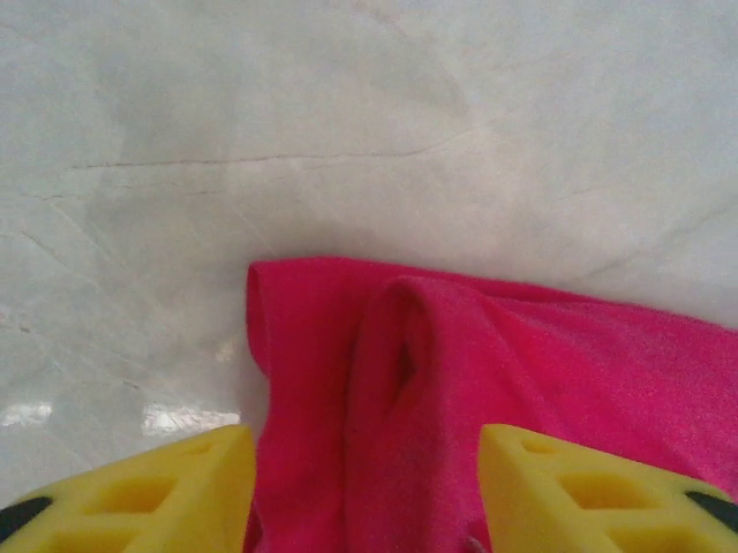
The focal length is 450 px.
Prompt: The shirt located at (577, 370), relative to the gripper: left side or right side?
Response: right

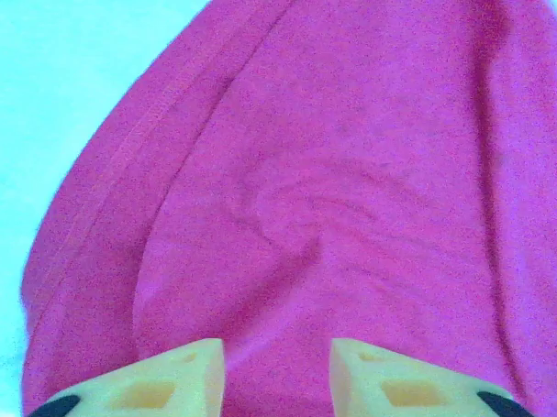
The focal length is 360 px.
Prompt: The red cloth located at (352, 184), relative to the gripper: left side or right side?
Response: right

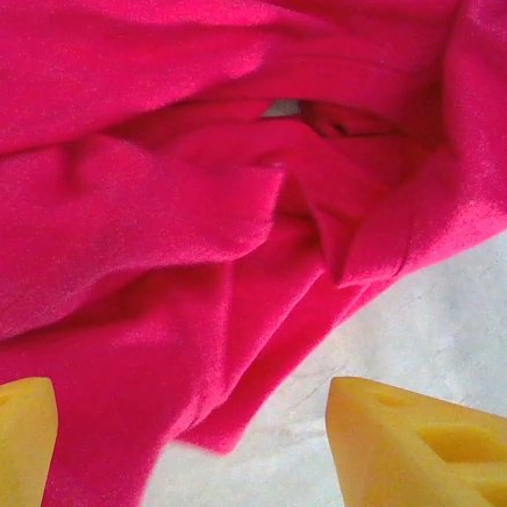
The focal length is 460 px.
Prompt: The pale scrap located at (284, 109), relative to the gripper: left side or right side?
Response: right

